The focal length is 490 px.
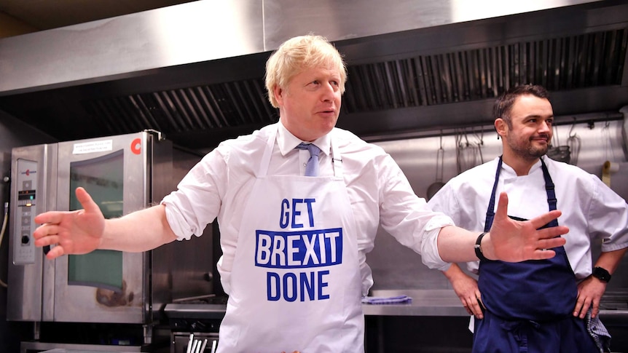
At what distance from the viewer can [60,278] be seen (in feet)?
10.2

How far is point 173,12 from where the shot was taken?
2947 mm

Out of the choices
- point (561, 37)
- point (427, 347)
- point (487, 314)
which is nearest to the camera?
point (487, 314)

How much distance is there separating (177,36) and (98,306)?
1.69m

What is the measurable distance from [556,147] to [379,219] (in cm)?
188

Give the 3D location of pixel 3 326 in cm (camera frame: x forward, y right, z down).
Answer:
(324, -205, 99)

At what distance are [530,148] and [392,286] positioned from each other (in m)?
1.53

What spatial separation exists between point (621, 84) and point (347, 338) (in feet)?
7.63

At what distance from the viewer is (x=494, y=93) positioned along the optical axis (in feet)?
9.87

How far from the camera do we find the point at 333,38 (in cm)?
262

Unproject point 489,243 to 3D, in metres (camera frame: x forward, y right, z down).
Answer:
(1.33, 0.47, 0.18)

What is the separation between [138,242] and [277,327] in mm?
474

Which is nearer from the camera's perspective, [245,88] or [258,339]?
[258,339]

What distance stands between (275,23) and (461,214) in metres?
1.44

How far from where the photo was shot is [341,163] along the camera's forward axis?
162 centimetres

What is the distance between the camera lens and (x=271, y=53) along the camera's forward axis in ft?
9.07

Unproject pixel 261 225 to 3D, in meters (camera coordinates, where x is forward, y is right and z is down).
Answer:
(1.54, -0.16, 0.15)

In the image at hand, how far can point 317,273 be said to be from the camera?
1468mm

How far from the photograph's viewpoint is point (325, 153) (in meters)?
1.64

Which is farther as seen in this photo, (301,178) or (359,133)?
(359,133)

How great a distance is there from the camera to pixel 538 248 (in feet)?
4.16

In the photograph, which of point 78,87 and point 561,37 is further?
point 78,87

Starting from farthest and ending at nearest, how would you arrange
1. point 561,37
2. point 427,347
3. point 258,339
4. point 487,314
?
point 427,347, point 561,37, point 487,314, point 258,339
